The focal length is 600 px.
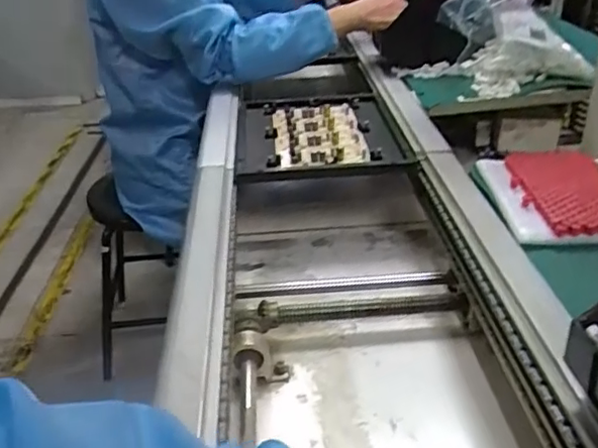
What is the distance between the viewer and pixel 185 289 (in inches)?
21.28

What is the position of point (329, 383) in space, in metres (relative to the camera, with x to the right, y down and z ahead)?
(0.031, 0.159, 0.597)

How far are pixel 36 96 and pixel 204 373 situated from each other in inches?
98.51

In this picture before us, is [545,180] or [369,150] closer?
[545,180]

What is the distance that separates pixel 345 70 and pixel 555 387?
43.74 inches

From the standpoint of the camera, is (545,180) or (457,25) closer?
(545,180)

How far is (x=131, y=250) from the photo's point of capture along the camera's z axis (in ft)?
5.246

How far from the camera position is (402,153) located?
779 millimetres

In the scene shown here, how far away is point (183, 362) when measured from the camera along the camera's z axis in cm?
46.8

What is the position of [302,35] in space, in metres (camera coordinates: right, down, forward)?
(0.006, -0.328, 1.047)

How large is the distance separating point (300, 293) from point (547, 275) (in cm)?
25.9

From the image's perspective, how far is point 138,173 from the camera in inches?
48.05

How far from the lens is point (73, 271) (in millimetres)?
1731

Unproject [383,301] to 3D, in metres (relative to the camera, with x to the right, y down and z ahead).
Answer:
(0.094, 0.086, 0.670)

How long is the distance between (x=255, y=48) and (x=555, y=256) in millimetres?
654

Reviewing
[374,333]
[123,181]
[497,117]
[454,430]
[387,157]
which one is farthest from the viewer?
[123,181]

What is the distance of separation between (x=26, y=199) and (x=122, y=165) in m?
0.938

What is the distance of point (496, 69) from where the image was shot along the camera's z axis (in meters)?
0.980

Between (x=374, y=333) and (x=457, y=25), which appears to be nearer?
(x=374, y=333)

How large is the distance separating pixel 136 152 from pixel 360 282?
0.678 m

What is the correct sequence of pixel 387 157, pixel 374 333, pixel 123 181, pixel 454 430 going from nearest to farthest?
1. pixel 454 430
2. pixel 374 333
3. pixel 387 157
4. pixel 123 181

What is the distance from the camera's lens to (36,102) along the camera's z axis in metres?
2.633

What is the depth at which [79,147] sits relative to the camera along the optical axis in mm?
2455
